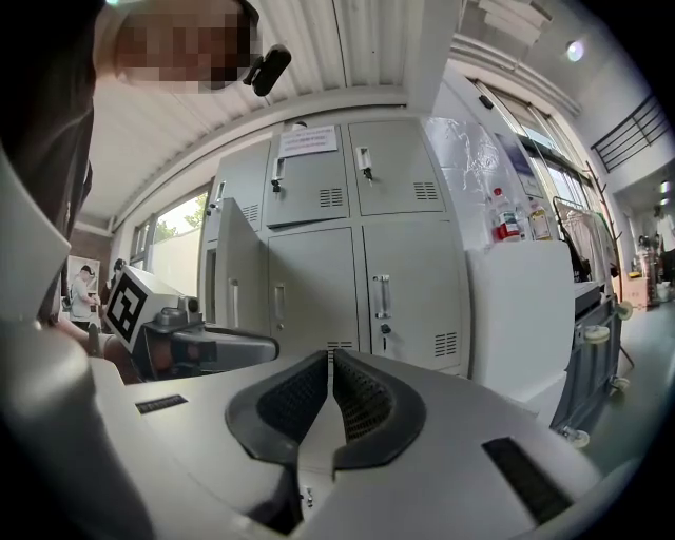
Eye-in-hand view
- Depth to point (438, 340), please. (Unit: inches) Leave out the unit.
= 14.4
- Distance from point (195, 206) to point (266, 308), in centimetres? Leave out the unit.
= 215.3
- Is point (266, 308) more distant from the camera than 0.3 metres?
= yep
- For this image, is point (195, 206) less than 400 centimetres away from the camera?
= yep
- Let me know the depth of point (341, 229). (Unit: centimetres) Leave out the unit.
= 44.9
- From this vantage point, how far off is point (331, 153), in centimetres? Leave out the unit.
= 48.3
